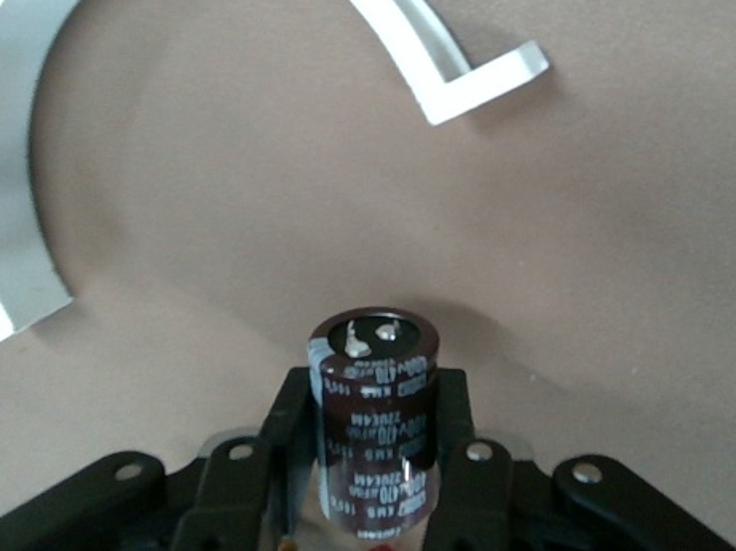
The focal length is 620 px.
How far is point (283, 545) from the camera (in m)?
0.195
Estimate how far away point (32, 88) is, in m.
0.194
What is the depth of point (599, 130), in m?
0.155
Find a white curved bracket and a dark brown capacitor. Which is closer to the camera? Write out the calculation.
White curved bracket: pixel (10, 90), depth: about 18.7 cm
Dark brown capacitor: pixel (374, 416), depth: about 13.6 cm
Compare the depths: 13.6 < 18.7
Answer: dark brown capacitor
